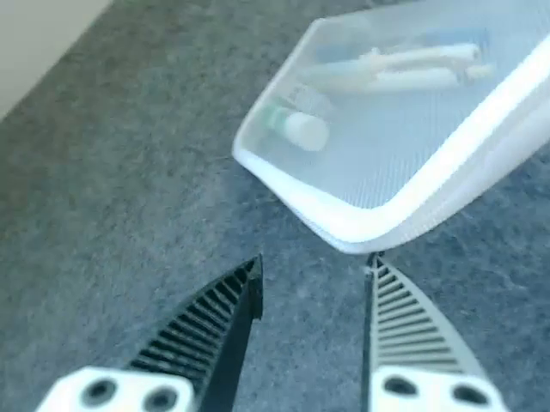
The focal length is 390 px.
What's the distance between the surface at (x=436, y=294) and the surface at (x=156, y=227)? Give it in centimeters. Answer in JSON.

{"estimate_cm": 21.8}

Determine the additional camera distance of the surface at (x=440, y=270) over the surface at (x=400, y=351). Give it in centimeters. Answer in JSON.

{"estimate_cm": 16.0}

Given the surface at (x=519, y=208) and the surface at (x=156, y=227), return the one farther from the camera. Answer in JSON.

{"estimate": "surface at (x=156, y=227)"}

